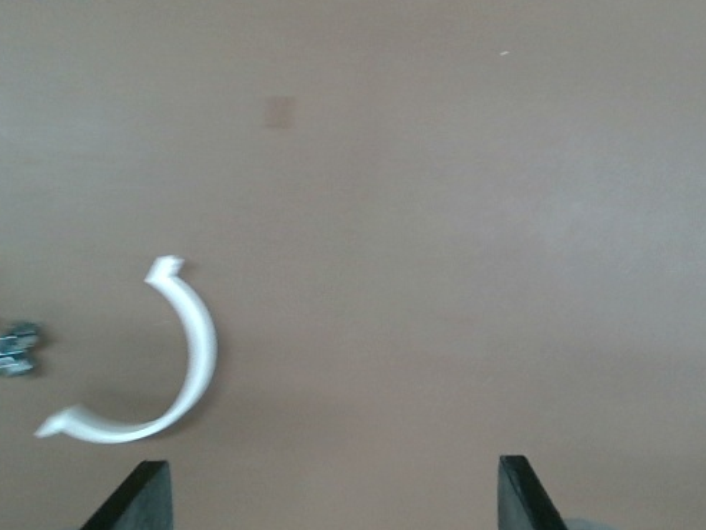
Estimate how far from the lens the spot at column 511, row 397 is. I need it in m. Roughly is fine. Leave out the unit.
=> 0.51
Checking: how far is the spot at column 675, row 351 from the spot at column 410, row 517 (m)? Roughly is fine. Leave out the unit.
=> 0.29
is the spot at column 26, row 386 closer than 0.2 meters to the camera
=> No.
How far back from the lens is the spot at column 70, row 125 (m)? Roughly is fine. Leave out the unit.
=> 0.52
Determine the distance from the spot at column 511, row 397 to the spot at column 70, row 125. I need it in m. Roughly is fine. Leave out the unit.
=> 0.48
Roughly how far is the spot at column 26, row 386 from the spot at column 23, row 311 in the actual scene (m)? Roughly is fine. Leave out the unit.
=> 0.07
